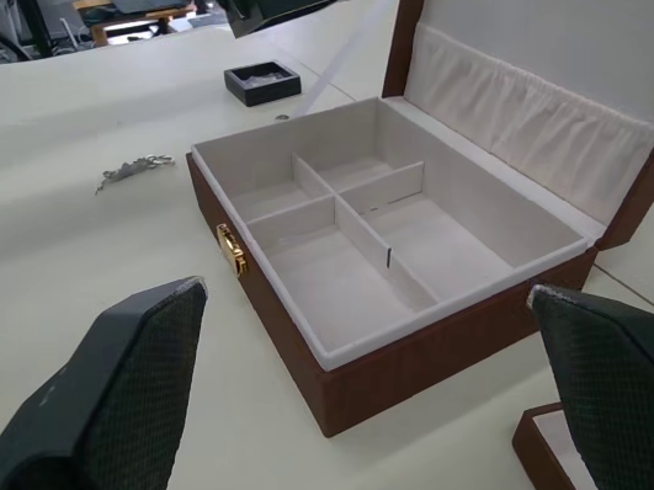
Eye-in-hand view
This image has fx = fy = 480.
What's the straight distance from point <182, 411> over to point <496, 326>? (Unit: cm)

19 centimetres.

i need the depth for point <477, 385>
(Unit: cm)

25 centimetres.

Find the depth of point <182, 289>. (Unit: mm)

89 millimetres.

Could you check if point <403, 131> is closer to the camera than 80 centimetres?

Yes.

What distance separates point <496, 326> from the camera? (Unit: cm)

24 centimetres.

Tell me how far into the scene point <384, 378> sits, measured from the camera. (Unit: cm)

22 centimetres.

